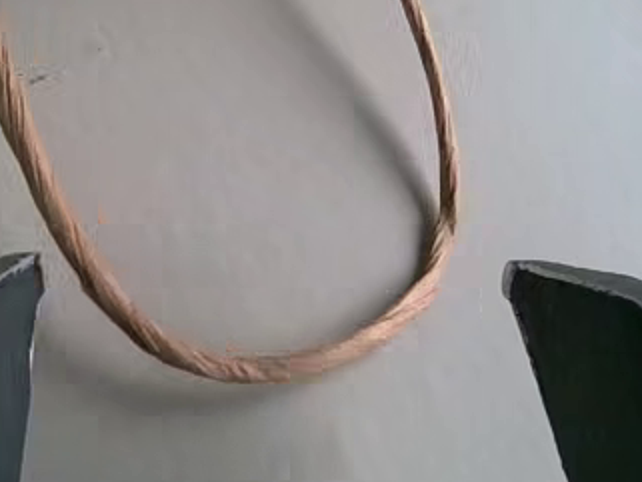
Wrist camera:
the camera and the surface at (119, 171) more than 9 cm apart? yes
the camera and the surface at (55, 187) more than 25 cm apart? no
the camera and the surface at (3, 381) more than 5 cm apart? yes
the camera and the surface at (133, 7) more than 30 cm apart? no
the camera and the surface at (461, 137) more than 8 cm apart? yes
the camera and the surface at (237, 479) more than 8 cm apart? yes
